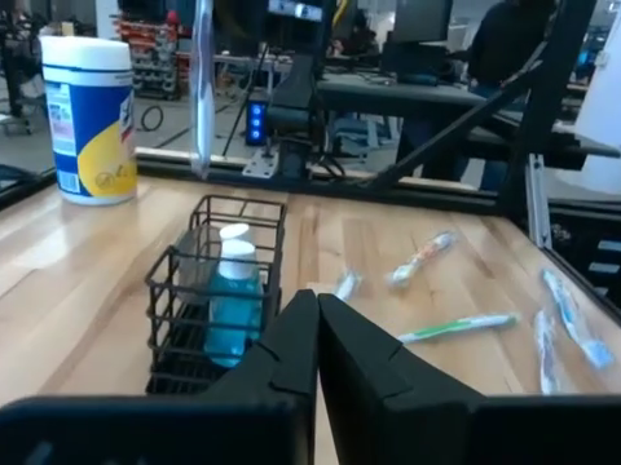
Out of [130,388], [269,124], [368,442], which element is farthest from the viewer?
[269,124]

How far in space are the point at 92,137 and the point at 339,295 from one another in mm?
379

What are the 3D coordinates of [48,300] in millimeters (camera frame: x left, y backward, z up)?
(244, -368, -63)

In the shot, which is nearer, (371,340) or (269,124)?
(371,340)

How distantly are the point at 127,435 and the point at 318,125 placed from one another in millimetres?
685

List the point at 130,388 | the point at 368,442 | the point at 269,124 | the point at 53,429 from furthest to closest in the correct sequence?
1. the point at 269,124
2. the point at 130,388
3. the point at 368,442
4. the point at 53,429

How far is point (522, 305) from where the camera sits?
461mm

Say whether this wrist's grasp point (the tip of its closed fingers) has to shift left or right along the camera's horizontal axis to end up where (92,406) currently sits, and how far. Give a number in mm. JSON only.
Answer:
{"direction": "left", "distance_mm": 20}

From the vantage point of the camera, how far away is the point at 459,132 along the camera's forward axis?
648mm

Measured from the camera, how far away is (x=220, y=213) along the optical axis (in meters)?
0.590

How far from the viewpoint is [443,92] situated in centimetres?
104.6

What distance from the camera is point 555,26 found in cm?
57.6

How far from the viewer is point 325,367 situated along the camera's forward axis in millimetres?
90

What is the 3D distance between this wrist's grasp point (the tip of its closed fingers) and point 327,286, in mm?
349

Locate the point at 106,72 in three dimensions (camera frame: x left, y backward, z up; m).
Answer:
(0.257, -0.507, 0.201)

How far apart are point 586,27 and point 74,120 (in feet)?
2.214

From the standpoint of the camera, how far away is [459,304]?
451 millimetres

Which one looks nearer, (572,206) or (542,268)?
(542,268)

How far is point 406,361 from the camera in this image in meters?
0.070

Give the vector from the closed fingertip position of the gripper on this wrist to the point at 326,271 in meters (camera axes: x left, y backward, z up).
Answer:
(-0.016, -0.372, -0.025)

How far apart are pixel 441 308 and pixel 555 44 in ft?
1.335

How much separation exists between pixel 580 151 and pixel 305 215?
684 mm

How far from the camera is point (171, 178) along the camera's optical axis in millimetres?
708

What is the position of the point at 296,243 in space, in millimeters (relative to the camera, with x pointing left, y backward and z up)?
(19, -540, -14)

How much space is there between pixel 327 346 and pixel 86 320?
33.6cm

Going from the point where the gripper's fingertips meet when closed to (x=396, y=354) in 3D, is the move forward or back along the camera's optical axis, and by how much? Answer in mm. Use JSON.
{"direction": "back", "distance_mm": 37}
